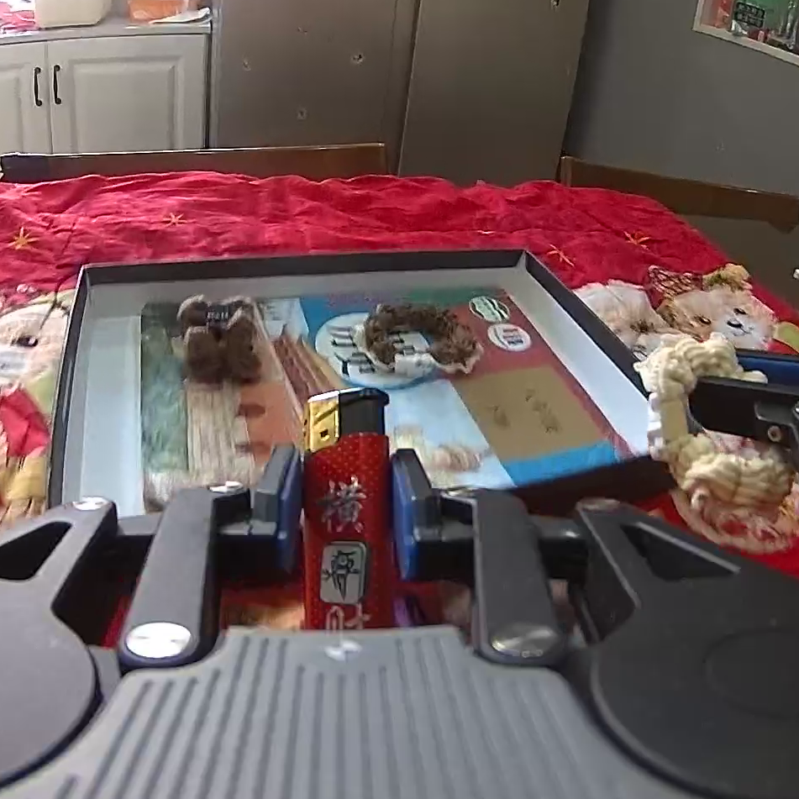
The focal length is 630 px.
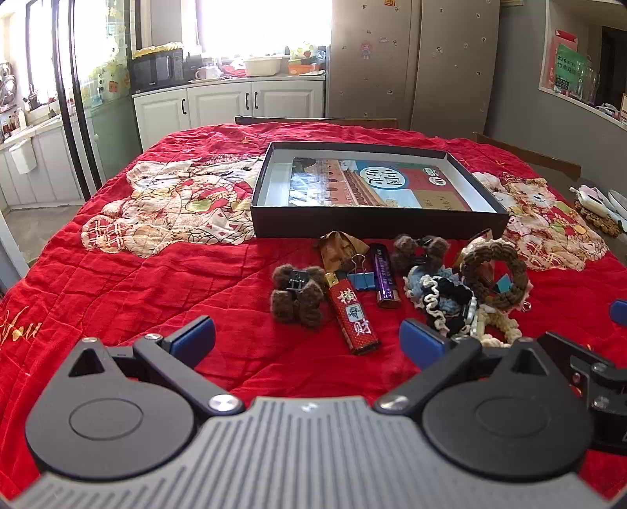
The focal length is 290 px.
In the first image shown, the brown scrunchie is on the left.
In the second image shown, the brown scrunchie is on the right.
